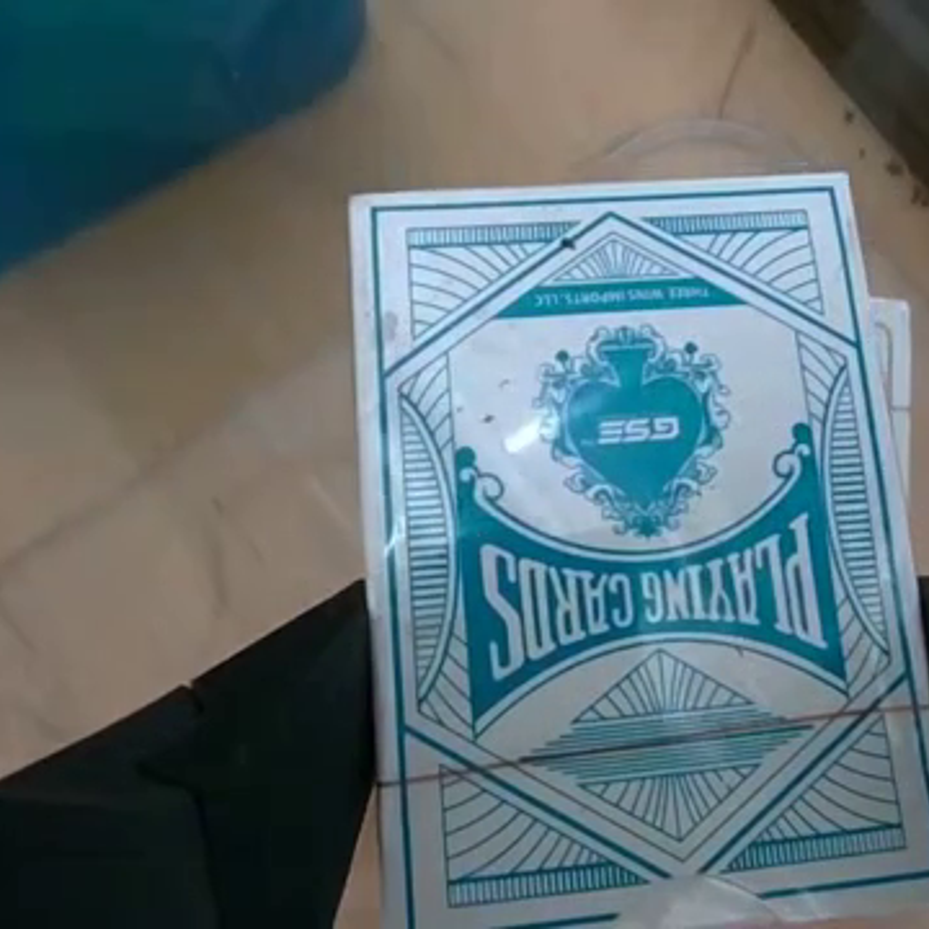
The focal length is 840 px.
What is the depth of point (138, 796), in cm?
5.5
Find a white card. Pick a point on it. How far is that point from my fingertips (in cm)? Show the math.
Where the fingertips would meet: pixel (644, 610), depth: about 10.9 cm
White card: pixel (654, 726), depth: about 9.1 cm
Ahead = object depth - fingertip depth = 9.1 - 10.9 = -1.8 cm
Right of the fingertips: about -0.1 cm
Down from the fingertips: about 1.0 cm
Straight-line distance = sqrt(ahead^2 + right^2 + down^2) = sqrt((-1.8)^2 + (-0.1)^2 + 1.0^2) = 2.1 cm
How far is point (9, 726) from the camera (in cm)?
14.2
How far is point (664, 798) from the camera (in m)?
0.090
